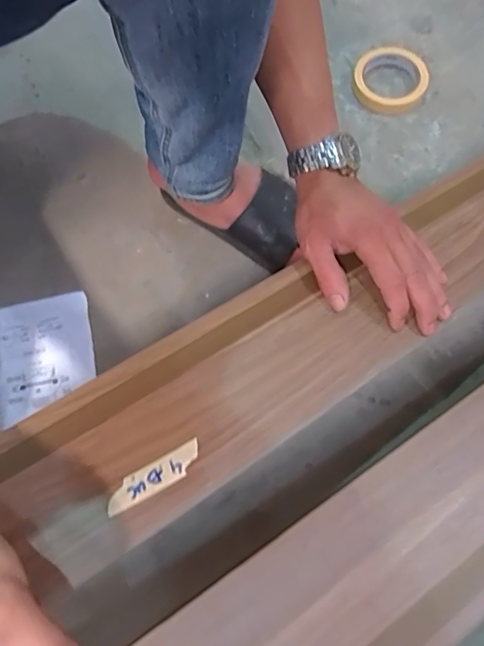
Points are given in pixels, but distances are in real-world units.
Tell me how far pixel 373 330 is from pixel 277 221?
203 millimetres

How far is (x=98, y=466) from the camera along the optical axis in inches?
14.87

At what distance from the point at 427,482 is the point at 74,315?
17.00 inches

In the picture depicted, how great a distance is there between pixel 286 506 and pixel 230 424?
0.173 meters

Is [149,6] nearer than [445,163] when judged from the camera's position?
Yes

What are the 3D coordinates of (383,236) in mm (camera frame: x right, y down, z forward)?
(122, -75, 419)

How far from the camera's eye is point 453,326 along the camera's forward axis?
59.4 centimetres

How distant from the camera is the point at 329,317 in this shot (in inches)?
17.33

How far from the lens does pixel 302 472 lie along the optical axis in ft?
1.764

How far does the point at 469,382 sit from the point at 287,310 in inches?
9.82

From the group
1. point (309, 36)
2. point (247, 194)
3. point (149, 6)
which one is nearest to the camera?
point (149, 6)

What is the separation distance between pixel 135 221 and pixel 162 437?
0.352 m

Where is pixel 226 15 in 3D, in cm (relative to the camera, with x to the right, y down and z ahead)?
(-0.9, -18.6, 28.7)

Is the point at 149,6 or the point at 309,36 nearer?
the point at 149,6

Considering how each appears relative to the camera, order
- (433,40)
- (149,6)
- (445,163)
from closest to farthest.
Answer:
(149,6)
(445,163)
(433,40)

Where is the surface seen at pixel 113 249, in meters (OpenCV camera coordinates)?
(-0.168, -0.097, 0.636)

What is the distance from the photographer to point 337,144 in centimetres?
43.2

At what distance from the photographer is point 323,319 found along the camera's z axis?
44.0 centimetres

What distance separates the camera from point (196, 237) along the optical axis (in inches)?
25.16

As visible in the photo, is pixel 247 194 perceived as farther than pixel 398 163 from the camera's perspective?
No

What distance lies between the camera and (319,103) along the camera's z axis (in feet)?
1.400

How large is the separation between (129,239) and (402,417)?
0.402 meters

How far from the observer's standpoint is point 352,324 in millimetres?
439
